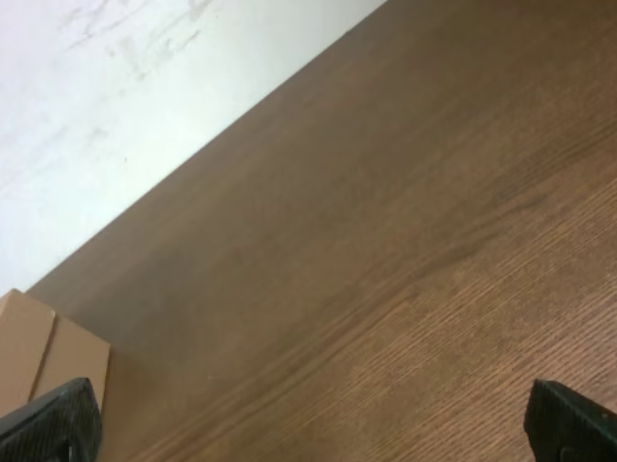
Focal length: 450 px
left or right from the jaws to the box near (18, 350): left
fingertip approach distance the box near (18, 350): 19 cm
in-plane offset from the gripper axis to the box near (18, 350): left by 22 cm and down by 14 cm
